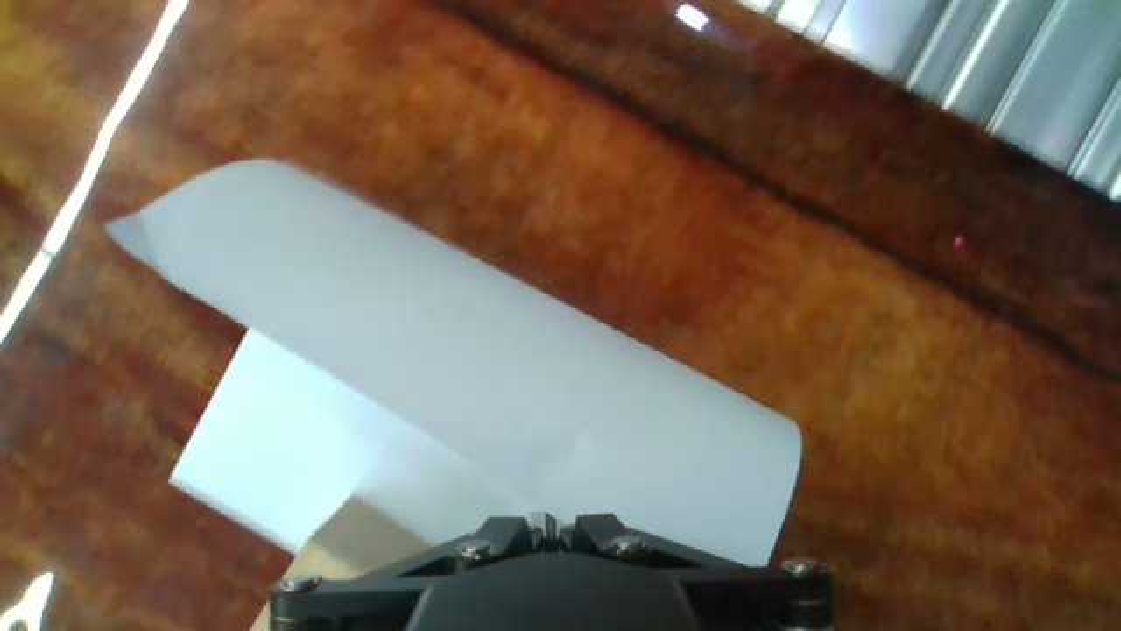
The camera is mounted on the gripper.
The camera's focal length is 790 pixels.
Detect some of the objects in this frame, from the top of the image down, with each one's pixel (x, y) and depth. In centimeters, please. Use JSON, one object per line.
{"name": "corrugated metal panel", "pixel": [1041, 76], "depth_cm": 32.9}
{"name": "white paper sheet", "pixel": [281, 442], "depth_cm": 35.0}
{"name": "beige cardboard piece", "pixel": [358, 540], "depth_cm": 31.4}

